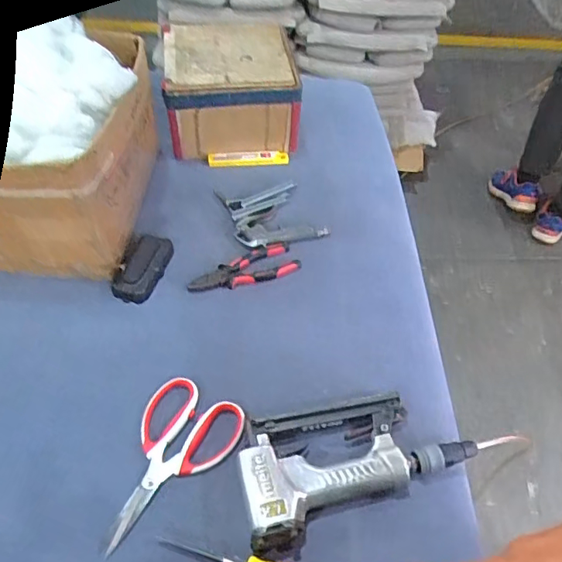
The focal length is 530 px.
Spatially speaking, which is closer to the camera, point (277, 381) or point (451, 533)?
point (451, 533)

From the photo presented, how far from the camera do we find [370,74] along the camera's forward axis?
5.894 ft

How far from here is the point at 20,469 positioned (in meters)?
0.56

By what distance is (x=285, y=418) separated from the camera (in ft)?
1.89

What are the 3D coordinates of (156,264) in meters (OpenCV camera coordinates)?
(-0.171, -0.023, 0.728)

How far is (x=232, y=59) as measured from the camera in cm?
87.8

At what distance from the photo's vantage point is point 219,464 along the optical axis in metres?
0.56

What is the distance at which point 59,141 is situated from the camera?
0.61 meters

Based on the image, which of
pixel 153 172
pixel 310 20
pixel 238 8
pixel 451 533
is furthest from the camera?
pixel 310 20

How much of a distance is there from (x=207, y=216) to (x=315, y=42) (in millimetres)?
1194

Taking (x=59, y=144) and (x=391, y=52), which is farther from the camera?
(x=391, y=52)

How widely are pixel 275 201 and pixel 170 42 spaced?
0.34 meters

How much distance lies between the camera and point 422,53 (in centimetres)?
176.8

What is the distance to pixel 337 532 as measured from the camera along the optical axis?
0.53 m

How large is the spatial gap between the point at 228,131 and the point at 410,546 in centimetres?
64.6

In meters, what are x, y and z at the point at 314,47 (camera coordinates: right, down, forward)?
(0.112, -0.775, 1.760)

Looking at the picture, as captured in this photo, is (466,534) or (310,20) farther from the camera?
(310,20)

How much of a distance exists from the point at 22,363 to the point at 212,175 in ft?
1.34

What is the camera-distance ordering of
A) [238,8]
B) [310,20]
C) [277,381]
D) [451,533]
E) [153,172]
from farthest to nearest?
[310,20] > [238,8] > [153,172] > [277,381] > [451,533]

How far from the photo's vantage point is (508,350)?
63.62 inches

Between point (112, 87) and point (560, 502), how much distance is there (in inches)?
53.74

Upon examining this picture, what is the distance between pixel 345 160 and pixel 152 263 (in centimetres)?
39.1

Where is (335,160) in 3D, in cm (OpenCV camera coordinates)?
(9.5, -20.9, 91.9)
